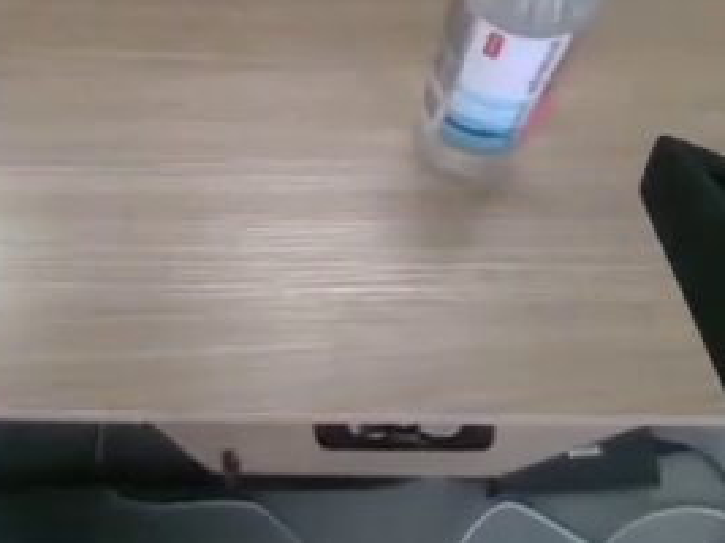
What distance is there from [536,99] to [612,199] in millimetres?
113

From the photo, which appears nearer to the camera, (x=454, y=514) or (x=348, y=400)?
(x=348, y=400)

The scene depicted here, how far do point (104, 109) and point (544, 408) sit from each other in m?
0.285

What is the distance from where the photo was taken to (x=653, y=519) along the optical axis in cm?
119.0

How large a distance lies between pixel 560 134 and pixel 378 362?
16.4 centimetres

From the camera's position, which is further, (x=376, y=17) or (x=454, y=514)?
(x=454, y=514)

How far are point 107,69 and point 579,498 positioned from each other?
0.900m

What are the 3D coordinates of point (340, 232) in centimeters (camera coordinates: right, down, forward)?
(-1.3, -2.1, 47.9)

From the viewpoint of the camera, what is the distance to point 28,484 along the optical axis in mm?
1116

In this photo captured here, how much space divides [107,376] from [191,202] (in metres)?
0.104

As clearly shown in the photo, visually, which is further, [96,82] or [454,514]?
[454,514]

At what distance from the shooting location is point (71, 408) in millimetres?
439

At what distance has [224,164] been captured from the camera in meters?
0.486

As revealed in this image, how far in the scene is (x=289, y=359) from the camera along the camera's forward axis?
45.6 cm

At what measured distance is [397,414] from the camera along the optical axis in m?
0.453

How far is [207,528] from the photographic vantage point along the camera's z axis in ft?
3.704

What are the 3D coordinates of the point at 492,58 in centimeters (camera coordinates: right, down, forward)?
(5.1, -8.6, 36.6)

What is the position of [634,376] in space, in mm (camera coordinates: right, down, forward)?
(131, 51, 469)

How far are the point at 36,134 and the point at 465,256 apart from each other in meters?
0.247

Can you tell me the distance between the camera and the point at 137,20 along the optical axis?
20.10 inches

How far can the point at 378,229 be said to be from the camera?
0.481 meters
